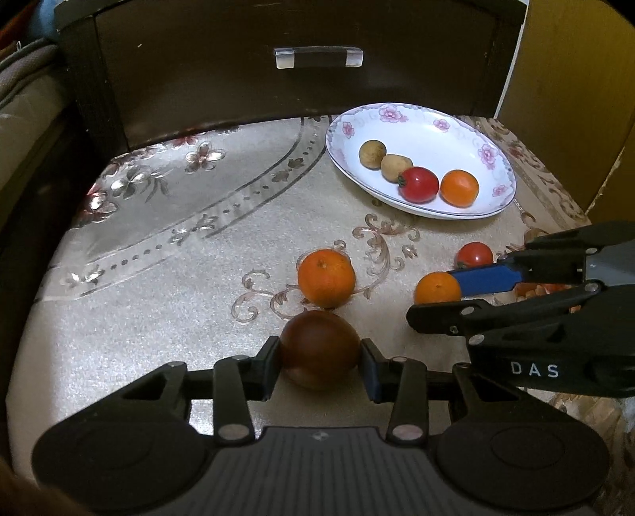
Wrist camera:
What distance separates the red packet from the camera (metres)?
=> I don't see a red packet.
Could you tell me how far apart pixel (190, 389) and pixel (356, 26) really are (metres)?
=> About 0.332 m apart.
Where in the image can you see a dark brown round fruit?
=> (320, 347)
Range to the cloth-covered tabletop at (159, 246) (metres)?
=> I'd estimate 0.203 m.
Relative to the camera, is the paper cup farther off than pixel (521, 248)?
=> I can't see the paper cup here.
